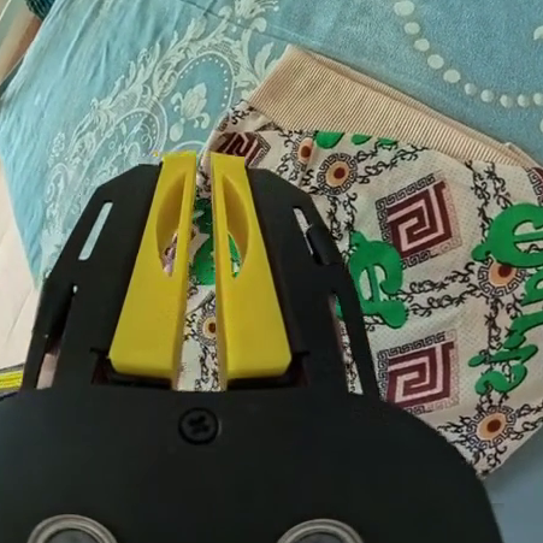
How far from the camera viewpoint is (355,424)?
0.06 m

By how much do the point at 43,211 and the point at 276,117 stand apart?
1.356 ft

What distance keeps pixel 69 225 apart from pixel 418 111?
0.43 m

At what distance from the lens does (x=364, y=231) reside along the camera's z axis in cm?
21.7

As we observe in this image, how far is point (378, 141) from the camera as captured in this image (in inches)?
8.21

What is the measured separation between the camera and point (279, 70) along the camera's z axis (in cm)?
24.0

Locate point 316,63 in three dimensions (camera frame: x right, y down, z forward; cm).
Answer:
(4.1, -15.6, 22.7)

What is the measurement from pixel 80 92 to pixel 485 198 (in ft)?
1.77

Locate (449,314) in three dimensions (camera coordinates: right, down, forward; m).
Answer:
(0.106, 0.031, 0.194)

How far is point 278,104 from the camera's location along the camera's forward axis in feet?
0.79

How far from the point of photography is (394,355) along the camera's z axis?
0.21 metres

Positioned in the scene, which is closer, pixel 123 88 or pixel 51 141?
pixel 123 88

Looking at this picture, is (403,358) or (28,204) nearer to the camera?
(403,358)

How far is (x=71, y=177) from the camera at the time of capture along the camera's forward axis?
40.7cm

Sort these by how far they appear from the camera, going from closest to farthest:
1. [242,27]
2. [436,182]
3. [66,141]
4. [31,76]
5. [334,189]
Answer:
[436,182]
[334,189]
[242,27]
[66,141]
[31,76]

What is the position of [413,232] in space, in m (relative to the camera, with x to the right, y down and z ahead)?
(0.088, -0.019, 0.202)

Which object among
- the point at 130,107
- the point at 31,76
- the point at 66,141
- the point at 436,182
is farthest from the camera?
the point at 31,76

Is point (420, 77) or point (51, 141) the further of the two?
point (51, 141)

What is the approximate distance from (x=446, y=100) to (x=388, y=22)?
8.1 cm

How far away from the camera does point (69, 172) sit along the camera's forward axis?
0.41 m

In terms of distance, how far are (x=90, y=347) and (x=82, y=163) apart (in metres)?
0.43

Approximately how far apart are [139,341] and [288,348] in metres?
0.03

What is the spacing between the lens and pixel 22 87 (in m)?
0.55
